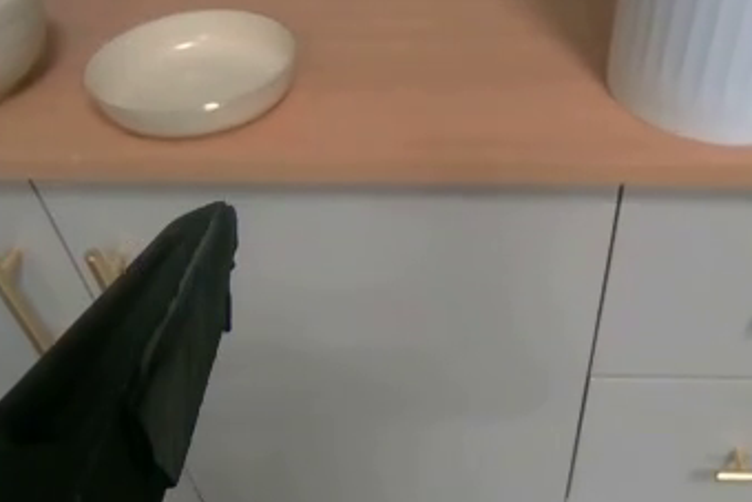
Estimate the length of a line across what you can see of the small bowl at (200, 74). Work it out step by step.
Actual size ≈ 12.3 cm
Endpoints: (85, 74), (290, 74)
Size in the image = 290 - 85 = 205 px
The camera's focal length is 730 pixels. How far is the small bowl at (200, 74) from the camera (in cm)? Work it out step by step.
Depth = focal length · actual size / size in the image = 730 · 12.3 / 205 = 43.8 cm
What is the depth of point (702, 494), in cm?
67.4
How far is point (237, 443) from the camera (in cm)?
65.1
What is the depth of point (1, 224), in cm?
45.9
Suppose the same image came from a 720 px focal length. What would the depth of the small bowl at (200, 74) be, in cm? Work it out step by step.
Depth = focal length · actual size / size in the image = 720 · 12.3 / 205 = 43.2 cm
